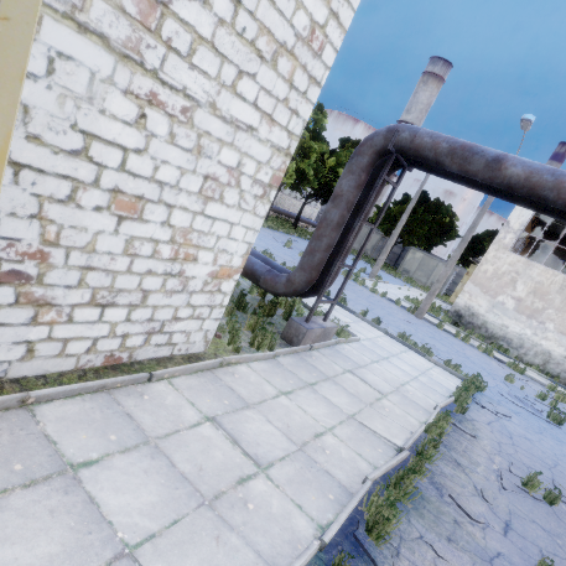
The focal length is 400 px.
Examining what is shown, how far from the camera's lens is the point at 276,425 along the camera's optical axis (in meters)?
5.93

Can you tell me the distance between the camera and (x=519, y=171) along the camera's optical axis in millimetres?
7418

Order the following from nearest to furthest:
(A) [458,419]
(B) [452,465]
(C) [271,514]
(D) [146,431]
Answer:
1. (C) [271,514]
2. (D) [146,431]
3. (B) [452,465]
4. (A) [458,419]

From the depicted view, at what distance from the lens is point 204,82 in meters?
4.62

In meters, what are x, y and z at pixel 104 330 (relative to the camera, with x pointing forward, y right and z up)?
(5.07, -2.38, -0.64)

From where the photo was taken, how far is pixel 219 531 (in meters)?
3.63

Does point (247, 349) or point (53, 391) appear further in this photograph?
point (247, 349)

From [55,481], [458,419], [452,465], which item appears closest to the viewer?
[55,481]

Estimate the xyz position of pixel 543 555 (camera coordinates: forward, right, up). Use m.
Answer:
(5.91, 3.90, -4.13)

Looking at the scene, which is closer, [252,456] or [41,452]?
[41,452]

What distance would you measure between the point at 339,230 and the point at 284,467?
5750 mm

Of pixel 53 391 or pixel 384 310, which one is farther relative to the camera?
pixel 384 310

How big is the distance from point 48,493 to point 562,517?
347 inches

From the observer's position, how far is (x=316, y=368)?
885 cm

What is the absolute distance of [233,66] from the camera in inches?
190

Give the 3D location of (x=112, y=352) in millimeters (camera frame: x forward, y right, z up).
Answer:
(5352, -2412, -989)

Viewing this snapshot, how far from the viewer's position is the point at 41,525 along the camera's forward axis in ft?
9.67

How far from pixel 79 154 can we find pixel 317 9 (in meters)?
3.66

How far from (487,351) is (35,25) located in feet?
76.4

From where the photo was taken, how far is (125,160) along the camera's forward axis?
4.26 m

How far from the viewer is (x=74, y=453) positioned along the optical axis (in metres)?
3.75

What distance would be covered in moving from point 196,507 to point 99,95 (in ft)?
13.5

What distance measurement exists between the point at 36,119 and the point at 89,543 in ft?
11.9
